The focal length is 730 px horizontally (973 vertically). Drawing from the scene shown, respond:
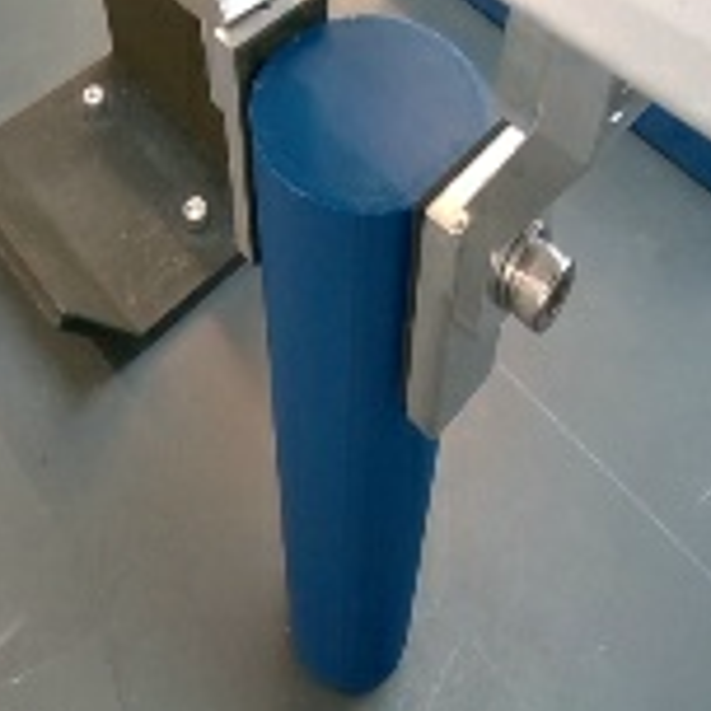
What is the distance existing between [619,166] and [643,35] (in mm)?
300

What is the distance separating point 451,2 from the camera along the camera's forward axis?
40.8 cm

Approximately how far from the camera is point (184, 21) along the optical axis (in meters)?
0.30

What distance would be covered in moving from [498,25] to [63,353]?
0.846 ft

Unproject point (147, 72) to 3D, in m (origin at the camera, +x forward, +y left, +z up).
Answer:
(0.343, 0.097, 0.098)

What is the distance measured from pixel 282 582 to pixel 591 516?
113 mm

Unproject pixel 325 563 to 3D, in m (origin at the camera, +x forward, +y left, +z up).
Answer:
(0.180, 0.008, -0.039)

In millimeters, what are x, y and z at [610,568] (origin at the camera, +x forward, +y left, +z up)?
(255, -89, -56)

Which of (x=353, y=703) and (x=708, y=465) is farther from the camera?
(x=708, y=465)

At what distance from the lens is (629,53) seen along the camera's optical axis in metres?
0.07

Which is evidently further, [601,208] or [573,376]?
[601,208]

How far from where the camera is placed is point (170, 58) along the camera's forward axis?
0.32 metres

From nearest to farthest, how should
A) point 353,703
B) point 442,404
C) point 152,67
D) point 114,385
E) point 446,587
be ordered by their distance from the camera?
point 442,404
point 353,703
point 446,587
point 114,385
point 152,67

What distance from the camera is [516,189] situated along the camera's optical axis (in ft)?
0.36

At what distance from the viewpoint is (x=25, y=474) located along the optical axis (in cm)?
25.7

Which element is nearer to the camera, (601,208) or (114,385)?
(114,385)

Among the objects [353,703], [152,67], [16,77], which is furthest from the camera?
[16,77]

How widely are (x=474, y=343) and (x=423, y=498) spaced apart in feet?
0.19

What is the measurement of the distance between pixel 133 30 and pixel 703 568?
0.29m

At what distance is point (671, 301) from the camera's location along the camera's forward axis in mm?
316

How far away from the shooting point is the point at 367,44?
13.5 centimetres

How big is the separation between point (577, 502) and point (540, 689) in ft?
0.19

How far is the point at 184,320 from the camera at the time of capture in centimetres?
29.5
